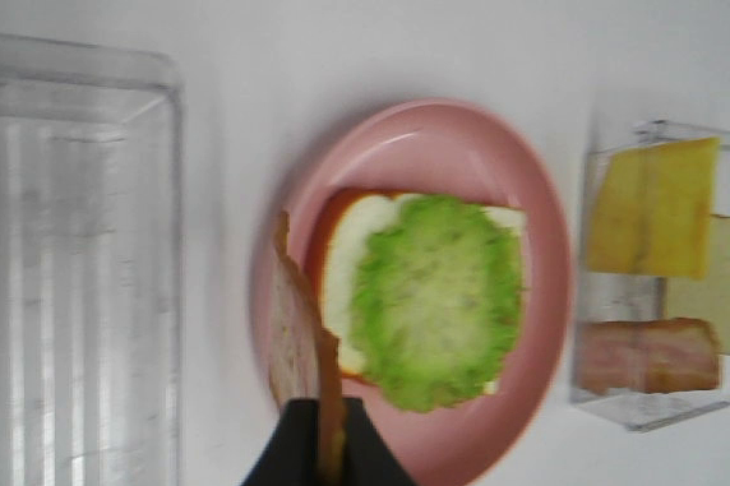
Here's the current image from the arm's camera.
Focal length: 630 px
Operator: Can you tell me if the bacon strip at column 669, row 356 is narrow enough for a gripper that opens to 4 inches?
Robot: Yes
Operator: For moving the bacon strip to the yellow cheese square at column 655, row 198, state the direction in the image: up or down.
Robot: up
